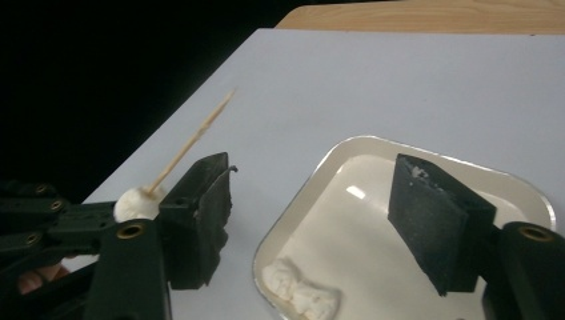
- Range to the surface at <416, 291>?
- 176 mm
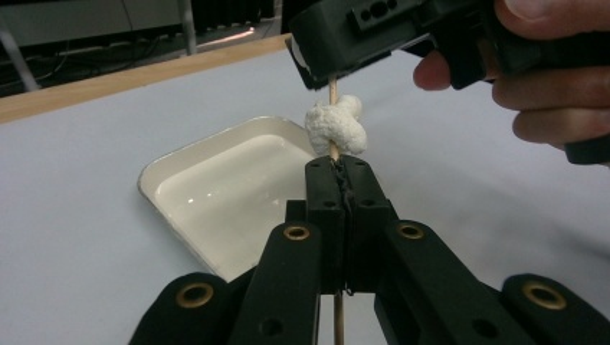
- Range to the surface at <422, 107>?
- 395 mm
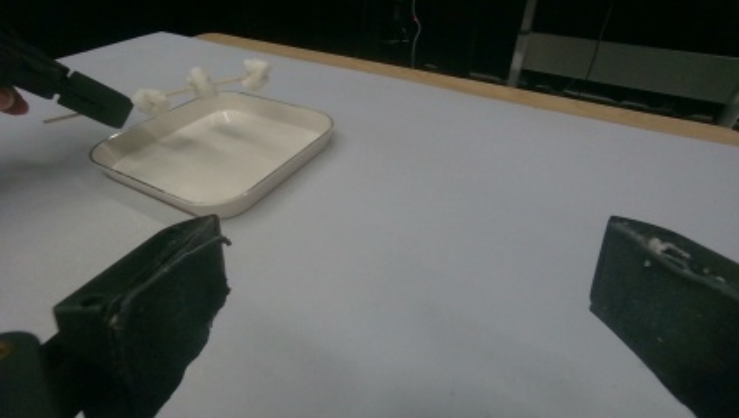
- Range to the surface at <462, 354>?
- 178 mm
